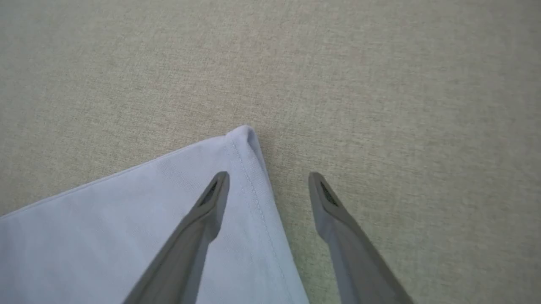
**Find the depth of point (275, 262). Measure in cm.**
12.4cm

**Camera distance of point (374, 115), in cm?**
13.8cm

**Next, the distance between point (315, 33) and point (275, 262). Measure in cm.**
17.0cm

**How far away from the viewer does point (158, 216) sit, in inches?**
5.7in

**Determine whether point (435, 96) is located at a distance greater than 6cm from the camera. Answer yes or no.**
yes

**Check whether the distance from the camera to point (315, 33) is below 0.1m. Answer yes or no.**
no

